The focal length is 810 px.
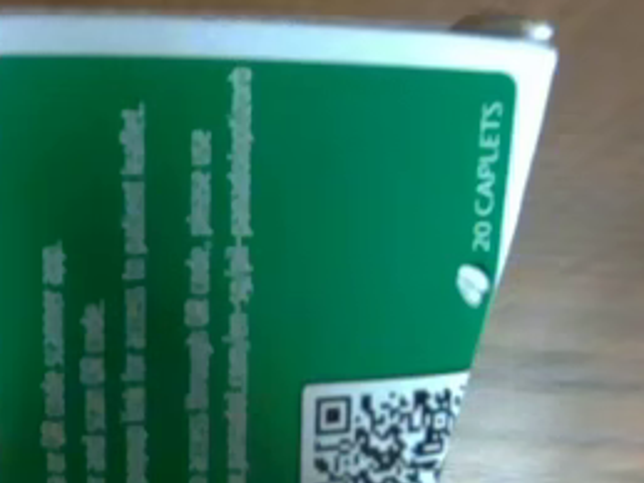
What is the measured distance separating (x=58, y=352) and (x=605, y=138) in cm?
8.7

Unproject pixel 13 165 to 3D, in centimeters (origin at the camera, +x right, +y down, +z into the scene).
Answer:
(-2.0, -0.5, 5.1)

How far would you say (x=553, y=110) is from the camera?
11.4 centimetres

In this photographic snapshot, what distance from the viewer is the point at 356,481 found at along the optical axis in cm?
6.1

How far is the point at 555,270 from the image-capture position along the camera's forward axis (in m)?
0.122

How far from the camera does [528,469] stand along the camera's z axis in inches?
5.15

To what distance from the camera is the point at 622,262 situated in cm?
12.4

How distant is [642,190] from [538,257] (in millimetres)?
16

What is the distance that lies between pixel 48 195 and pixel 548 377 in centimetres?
9.3

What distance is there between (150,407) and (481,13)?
0.240 feet

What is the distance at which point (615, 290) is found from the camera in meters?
0.125

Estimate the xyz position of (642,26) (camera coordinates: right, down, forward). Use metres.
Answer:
(0.040, -0.027, 0.114)

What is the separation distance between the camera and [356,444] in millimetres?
61

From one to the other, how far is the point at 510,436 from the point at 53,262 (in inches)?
3.67

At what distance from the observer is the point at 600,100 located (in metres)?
0.116

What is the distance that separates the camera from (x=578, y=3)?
0.111m

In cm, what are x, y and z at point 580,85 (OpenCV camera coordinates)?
(3.2, -2.0, 11.5)
